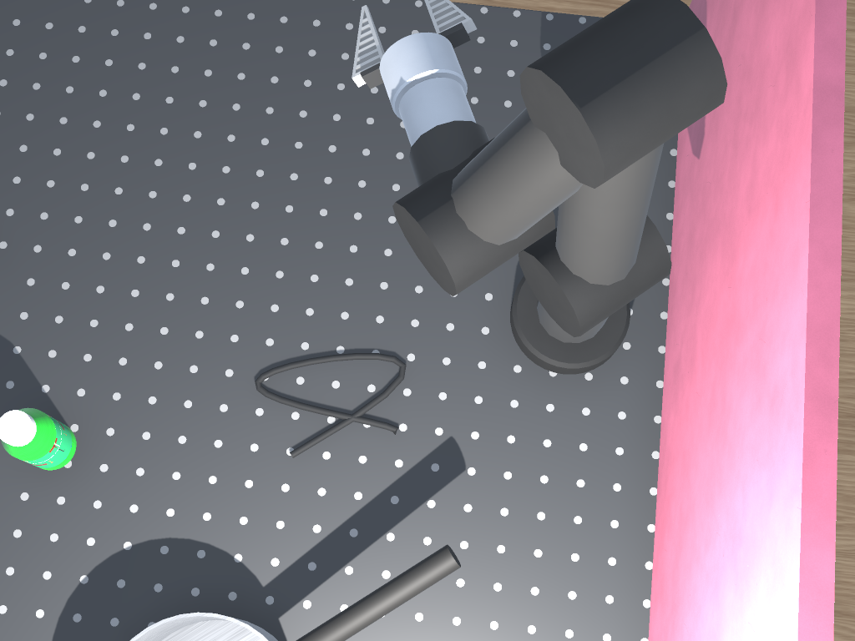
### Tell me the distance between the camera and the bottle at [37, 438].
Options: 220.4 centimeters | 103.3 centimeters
103.3 centimeters

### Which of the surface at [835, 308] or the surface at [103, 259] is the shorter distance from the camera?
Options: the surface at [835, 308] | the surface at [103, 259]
the surface at [835, 308]

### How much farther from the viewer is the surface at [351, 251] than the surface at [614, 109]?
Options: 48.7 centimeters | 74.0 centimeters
48.7 centimeters

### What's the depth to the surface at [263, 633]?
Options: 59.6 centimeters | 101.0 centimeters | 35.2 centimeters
101.0 centimeters

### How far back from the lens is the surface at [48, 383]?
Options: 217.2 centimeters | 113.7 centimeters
113.7 centimeters

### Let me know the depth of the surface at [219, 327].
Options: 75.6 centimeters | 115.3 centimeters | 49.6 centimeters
115.3 centimeters

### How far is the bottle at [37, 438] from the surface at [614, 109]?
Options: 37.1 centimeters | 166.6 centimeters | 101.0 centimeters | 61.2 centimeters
61.2 centimeters

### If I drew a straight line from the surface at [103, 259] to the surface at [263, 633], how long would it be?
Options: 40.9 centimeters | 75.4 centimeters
40.9 centimeters

